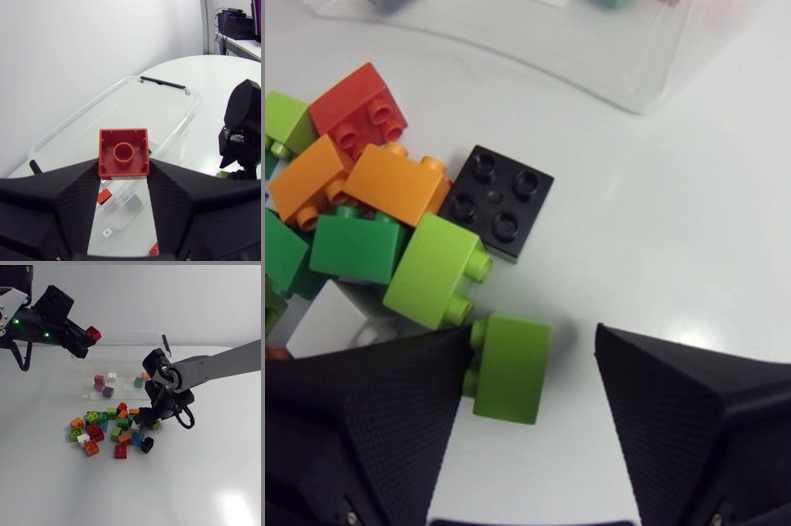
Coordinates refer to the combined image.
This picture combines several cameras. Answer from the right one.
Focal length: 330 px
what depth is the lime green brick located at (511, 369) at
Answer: 9.1cm.
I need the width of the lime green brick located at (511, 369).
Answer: 2.0cm.
